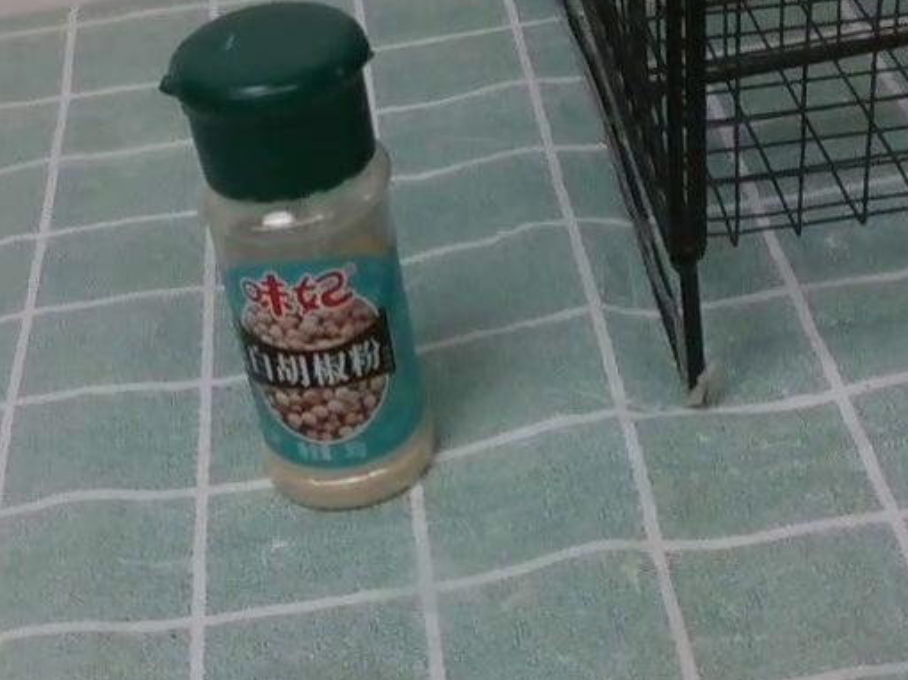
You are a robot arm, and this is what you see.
how wide the jar located at (308, 253) is?
A: 7.5 cm B: 3.4 cm C: 11.2 cm D: 5.1 cm
=> B
The jar located at (308, 253) — how long is it?
A: 10.4 cm B: 39.6 cm C: 20.3 cm D: 5.4 cm
=> A
How far into the scene is the jar located at (308, 253), counting from the camera?
A: 13.8 cm B: 66.3 cm C: 30.3 cm D: 145.0 cm
=> C
